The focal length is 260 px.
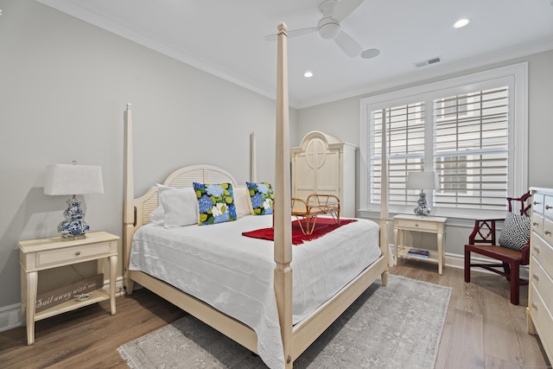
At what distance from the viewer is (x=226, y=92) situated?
3.77 metres

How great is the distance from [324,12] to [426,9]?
95 cm

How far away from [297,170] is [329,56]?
1919 millimetres

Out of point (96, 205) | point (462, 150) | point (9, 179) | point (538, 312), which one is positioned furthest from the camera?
point (462, 150)

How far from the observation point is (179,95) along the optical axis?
318cm

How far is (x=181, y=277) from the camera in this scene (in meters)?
2.02

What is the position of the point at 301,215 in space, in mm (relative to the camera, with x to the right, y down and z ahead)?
(206, 260, 2186)

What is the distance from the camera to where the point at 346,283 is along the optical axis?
207 cm

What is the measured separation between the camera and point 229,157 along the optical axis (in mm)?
3795

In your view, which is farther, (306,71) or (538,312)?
(306,71)

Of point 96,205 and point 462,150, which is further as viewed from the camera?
point 462,150

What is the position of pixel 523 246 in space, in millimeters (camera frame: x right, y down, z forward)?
(2493, 629, 2641)

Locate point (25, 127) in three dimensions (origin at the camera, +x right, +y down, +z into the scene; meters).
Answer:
(-2.04, -0.46, 2.12)

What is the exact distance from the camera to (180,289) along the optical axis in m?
2.05

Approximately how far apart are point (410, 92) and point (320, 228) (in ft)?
9.40

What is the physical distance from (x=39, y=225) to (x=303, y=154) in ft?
11.4

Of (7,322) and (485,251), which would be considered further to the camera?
(485,251)

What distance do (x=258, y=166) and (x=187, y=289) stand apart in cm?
258

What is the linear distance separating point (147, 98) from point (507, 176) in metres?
4.33

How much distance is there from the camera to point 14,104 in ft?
6.82

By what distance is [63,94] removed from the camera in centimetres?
231

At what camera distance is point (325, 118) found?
15.7 ft

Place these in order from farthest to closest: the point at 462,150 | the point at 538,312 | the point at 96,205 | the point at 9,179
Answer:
the point at 462,150, the point at 96,205, the point at 9,179, the point at 538,312
